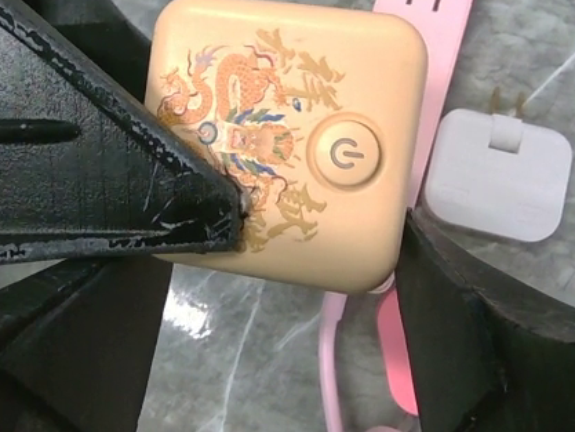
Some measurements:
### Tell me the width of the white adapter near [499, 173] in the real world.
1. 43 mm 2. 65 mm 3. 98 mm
2

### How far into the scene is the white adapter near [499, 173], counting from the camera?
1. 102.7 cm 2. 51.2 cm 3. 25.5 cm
3

